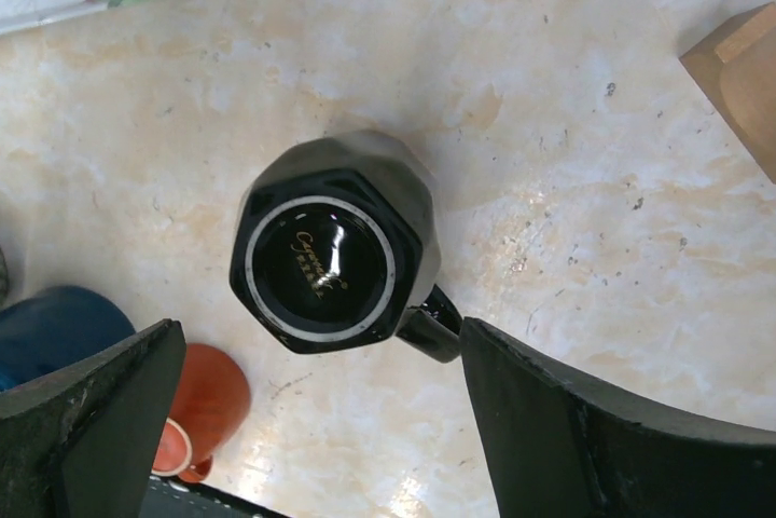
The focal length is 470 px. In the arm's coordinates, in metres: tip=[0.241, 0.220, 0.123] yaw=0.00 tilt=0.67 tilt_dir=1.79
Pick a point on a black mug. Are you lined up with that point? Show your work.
Black mug: at (337, 254)
Where the gripper would land if it went straight down: (320, 326)
Error right in the picture ~ 0.005 m
Error up in the picture ~ 0.024 m
Picture right, in the arm's axes = (cos(yaw), sin(yaw)) = (cos(0.00), sin(0.00)) = (1.000, 0.000)
Picture up, in the arm's axes = (-sin(yaw), cos(yaw)) = (0.000, 1.000)
Move = error right * picture right + error up * picture up = 0.005 * (1.000, 0.000) + 0.024 * (0.000, 1.000) = (0.005, 0.024) m
Target = tip + move = (0.241, 0.220) + (0.005, 0.024) = (0.246, 0.244) m
Length of the move = sqrt(0.005**2 + 0.024**2) = 0.025 m
Lined up (within 0.02 m)? 0.025 >= 0.02, so no
